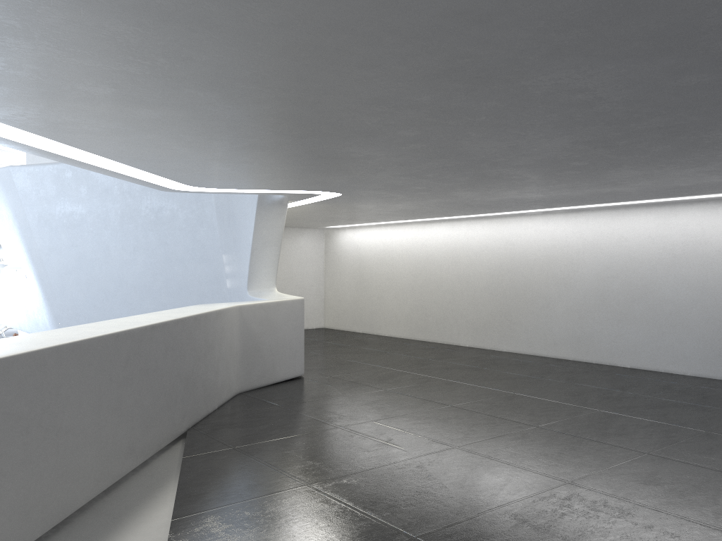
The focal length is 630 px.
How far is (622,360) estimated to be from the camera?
15.0m

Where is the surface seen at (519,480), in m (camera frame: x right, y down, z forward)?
(1.78, 2.37, 7.05)

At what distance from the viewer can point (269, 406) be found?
1069 cm

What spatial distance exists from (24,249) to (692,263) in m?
20.1

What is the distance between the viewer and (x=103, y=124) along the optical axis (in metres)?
6.07

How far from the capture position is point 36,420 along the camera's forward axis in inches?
217

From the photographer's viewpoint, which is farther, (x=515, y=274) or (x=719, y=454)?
(x=515, y=274)

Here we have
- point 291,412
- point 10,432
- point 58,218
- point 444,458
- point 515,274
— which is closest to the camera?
point 10,432

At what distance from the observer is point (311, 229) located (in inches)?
943

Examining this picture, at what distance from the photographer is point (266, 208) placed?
1406 cm

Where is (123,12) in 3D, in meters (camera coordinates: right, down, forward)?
(-1.34, -1.45, 3.52)

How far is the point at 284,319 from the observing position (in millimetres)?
13004

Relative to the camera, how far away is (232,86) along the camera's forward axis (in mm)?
4967

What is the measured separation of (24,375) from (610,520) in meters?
5.48

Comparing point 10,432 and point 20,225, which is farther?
point 20,225

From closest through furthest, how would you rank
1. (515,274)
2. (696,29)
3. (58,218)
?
(696,29)
(515,274)
(58,218)

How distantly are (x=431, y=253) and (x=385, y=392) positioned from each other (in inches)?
340

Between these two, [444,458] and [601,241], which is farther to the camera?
[601,241]

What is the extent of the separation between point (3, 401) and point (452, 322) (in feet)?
50.1

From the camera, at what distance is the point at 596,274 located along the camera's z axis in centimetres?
1555

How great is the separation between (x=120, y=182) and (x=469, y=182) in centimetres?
1222

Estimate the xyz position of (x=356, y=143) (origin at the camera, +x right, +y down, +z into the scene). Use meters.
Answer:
(-0.05, -1.52, 7.45)

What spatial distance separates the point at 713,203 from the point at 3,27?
1374cm
